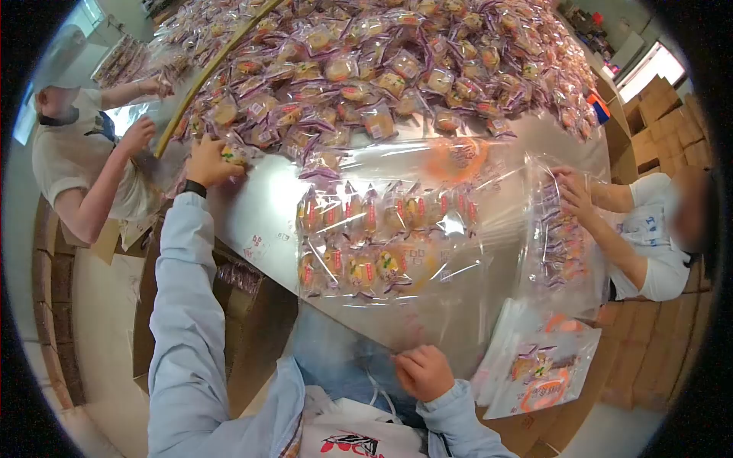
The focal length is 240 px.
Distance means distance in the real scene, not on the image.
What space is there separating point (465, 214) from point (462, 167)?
0.431 ft

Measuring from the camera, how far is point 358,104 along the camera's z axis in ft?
1.474

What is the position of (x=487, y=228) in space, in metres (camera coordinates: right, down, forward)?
(0.258, 0.004, 0.432)

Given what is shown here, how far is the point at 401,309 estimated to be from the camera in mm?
414

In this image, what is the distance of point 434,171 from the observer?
1.582 ft

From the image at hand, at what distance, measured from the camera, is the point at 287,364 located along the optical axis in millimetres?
414

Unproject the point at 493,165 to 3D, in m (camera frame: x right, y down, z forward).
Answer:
(0.302, -0.140, 0.464)

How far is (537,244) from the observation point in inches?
17.76

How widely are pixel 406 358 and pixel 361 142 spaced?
423 mm

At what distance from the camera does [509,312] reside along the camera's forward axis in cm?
39.5

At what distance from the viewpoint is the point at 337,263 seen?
36.4 centimetres

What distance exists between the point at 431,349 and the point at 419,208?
0.244 m

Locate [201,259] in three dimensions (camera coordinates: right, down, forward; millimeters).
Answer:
(-247, 51, 299)

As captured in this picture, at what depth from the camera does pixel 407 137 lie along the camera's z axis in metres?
0.487

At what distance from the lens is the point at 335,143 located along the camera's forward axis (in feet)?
1.398
